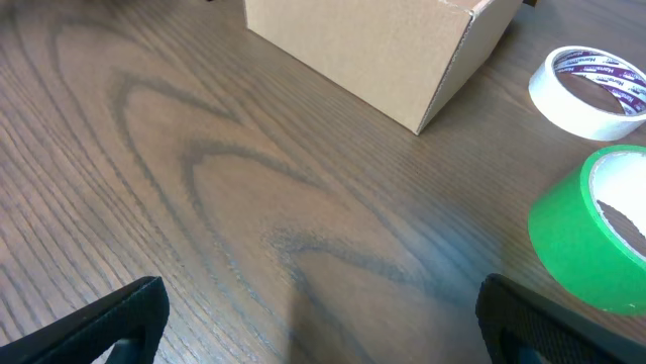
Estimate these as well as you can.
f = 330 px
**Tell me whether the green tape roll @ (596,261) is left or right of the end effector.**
right

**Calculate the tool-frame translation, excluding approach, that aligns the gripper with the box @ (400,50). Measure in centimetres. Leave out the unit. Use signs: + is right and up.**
(5.2, 6.0)

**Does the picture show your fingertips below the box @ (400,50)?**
yes

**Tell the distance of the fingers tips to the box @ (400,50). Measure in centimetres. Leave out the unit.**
17.9

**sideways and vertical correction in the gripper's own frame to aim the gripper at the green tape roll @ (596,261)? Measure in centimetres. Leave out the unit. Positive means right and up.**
(14.6, -4.0)

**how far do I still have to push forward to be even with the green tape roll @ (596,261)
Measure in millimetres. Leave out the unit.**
68

